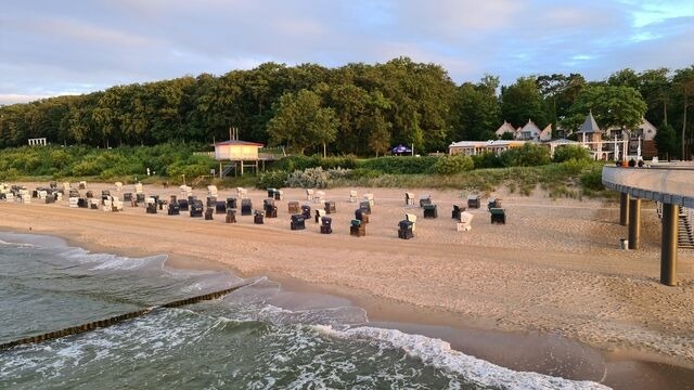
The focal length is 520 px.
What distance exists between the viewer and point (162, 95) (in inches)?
2638

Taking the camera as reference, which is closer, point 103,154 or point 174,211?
point 174,211

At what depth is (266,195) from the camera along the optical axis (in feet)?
119

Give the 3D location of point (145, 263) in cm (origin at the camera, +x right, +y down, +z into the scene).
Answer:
(-720, 246, 1845)

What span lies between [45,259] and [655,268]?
69.7 ft

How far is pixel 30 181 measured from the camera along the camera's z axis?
193ft

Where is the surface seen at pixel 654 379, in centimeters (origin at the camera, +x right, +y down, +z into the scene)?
(498, 299, 835)

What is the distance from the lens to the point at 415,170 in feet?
127

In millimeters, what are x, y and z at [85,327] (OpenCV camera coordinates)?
(-6158, 3124, 12125)

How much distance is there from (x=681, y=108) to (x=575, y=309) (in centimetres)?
5670

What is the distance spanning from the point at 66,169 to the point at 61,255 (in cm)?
4456

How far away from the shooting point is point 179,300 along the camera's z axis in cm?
1370

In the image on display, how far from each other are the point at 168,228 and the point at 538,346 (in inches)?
786

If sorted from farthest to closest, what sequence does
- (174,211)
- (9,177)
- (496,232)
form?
(9,177) → (174,211) → (496,232)

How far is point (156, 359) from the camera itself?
407 inches

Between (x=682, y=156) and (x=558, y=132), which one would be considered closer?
(x=682, y=156)

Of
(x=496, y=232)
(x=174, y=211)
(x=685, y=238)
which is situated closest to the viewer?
(x=685, y=238)

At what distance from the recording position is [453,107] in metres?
65.9

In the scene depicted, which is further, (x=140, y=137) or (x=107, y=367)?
(x=140, y=137)

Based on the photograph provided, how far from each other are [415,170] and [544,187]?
36.5 ft

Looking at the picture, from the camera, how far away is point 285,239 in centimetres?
2098

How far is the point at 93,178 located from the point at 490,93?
170 feet

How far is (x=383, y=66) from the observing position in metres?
58.2
